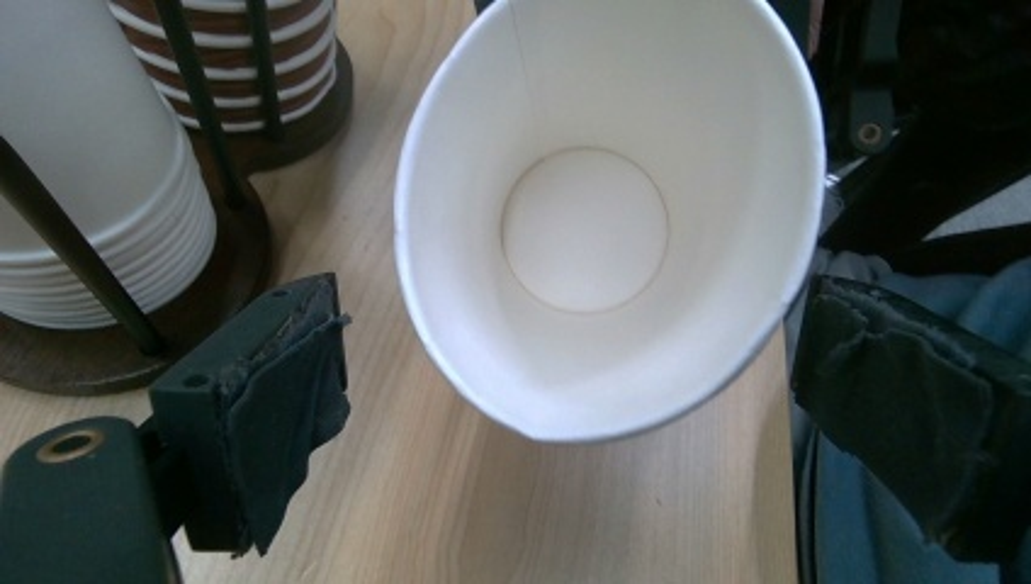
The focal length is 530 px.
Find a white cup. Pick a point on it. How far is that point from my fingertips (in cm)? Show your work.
Where the fingertips would meet: pixel (563, 322), depth ≈ 11.2 cm
White cup: pixel (611, 176), depth ≈ 13.3 cm
Ahead = object depth - fingertip depth = 13.3 - 11.2 = 2.1 cm
Right of the fingertips ≈ 1.4 cm
Down from the fingertips ≈ -3.6 cm
Total distance = √(ahead² + right² + down²) = √(2.1² + 1.4² + (-3.6)²) = 4.4 cm
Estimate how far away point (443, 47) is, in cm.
30.2
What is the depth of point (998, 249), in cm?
30.4
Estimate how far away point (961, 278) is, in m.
0.290
